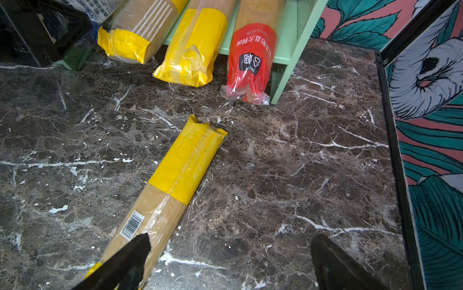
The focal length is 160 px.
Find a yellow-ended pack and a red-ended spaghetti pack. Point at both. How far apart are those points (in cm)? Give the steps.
Yellow-ended pack: pixel (187, 67), depth ~ 22.1 cm
Red-ended spaghetti pack: pixel (253, 46), depth ~ 21.5 cm
Gap across the image ~ 9.2 cm
Depth gap = 22.1 - 21.5 = 0.6 cm
Total distance = sqrt(gap across the image**2 + depth gap**2) = sqrt(9.2**2 + 0.6**2) = 9.2 cm
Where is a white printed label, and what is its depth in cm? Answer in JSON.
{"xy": [132, 225], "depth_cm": 26.7}
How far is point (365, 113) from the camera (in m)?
0.397
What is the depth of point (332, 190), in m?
0.329
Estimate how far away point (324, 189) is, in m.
0.329
